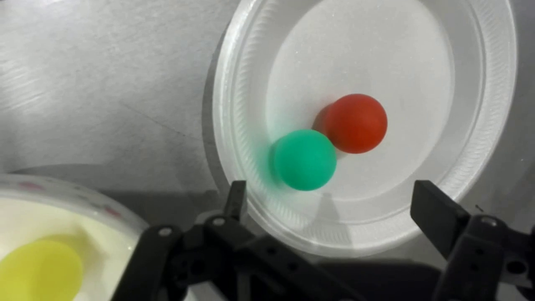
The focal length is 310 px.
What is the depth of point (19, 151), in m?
0.173
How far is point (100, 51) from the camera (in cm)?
17.1
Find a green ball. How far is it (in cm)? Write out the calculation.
Location: (305, 160)
Endpoints: (268, 160), (336, 160)
Apparent size = 336 - 268 = 68 px
Real size ≈ 4.6 cm
Distance = focal length · real size / apparent size = 310 · 4.6 / 68 = 21.0 cm
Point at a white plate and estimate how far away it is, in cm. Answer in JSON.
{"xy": [363, 54], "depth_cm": 21.4}
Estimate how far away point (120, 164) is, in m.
0.191
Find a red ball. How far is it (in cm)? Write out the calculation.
Location: (355, 123)
Endpoints: (334, 146), (374, 98)
Apparent size = √((374 - 334)² + (146 - 98)²) = 62 px
Real size ≈ 4.0 cm
Distance = focal length · real size / apparent size = 310 · 4.0 / 62 = 20.0 cm
